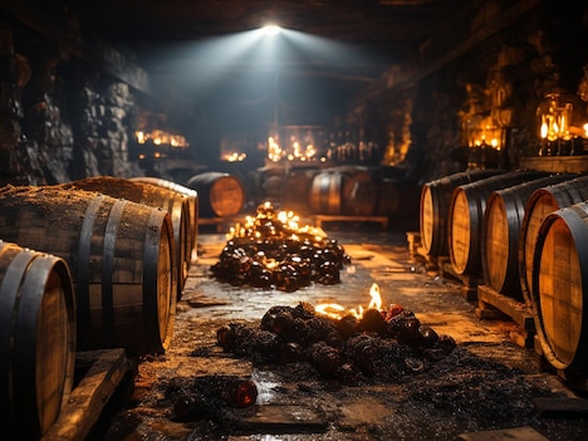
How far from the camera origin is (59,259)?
2038 millimetres

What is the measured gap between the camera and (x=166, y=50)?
12.4 m

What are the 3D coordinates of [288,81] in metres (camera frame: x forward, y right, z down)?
(19.94, -0.21, -5.13)

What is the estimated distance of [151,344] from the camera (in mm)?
2909

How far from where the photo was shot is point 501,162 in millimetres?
7683

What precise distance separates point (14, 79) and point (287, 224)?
13.2 feet

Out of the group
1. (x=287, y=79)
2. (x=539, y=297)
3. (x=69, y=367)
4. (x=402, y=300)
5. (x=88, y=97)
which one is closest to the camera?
(x=69, y=367)

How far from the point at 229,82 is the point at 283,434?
1777 cm

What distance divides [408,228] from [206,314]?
7.17 m

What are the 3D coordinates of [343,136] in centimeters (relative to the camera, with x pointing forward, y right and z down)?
(1793, 163, -278)

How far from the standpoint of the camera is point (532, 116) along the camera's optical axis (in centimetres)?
694

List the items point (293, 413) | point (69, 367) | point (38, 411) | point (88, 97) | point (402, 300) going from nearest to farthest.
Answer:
1. point (38, 411)
2. point (69, 367)
3. point (293, 413)
4. point (402, 300)
5. point (88, 97)

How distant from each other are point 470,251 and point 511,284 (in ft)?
2.84

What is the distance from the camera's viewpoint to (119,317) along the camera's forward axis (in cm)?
279

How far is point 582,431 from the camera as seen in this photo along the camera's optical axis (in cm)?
266

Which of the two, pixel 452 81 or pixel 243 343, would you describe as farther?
pixel 452 81

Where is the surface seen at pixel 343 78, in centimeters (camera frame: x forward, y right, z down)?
(1616, 147, -422)

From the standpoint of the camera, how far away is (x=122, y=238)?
2897 mm

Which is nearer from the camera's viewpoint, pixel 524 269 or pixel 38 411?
pixel 38 411

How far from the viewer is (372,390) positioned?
313cm

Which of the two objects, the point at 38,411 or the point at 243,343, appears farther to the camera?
the point at 243,343

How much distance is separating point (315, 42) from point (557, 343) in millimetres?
9589

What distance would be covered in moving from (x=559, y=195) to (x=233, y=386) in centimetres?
234
